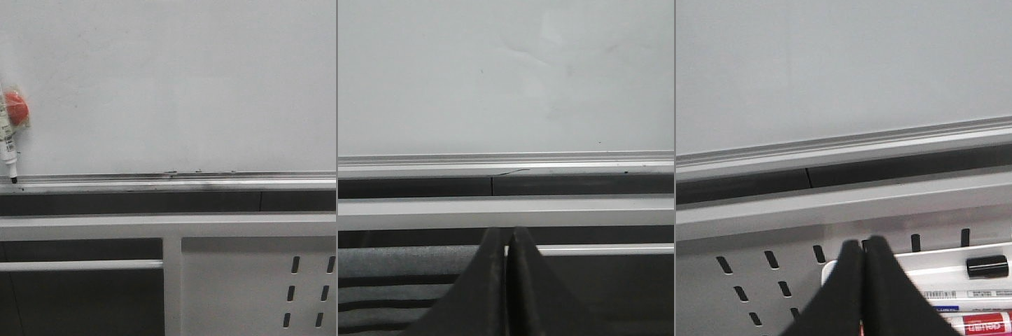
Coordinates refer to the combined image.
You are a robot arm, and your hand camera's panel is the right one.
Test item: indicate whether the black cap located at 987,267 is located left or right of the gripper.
The answer is right.
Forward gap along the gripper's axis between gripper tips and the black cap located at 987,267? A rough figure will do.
Close to 7 inches.
